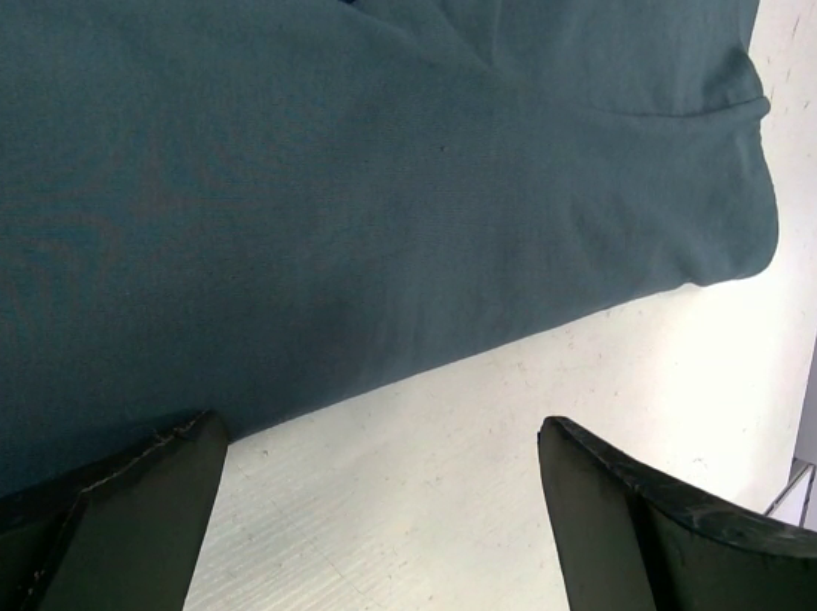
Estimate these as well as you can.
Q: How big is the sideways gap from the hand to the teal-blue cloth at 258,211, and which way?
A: Maybe 30 mm left.
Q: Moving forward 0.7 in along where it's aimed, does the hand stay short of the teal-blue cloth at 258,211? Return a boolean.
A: True
